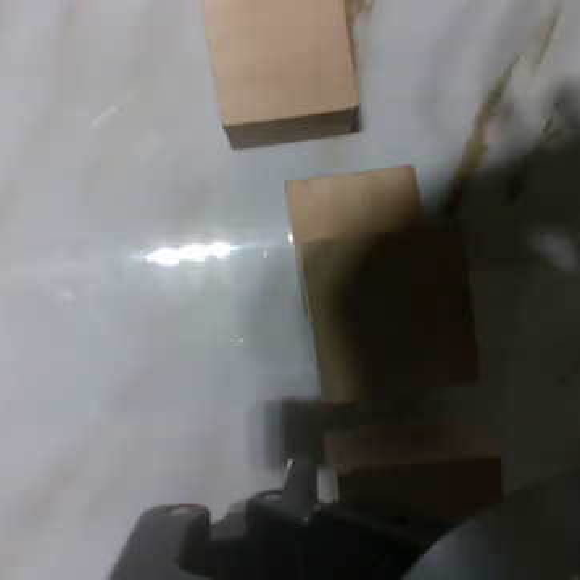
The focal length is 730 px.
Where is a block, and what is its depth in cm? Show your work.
Position in the image: (277, 39)
Edge pixels: (215, 75), (351, 55)
Size in the image = √((351 - 215)² + (75 - 55)²) = 137 px
True size ≈ 4.9 cm
Depth = focal length × true size / size in the image = 730 × 4.9 / 137 = 26.1 cm
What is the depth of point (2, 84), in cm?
29.8
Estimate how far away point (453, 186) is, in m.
0.316
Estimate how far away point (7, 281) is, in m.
0.300
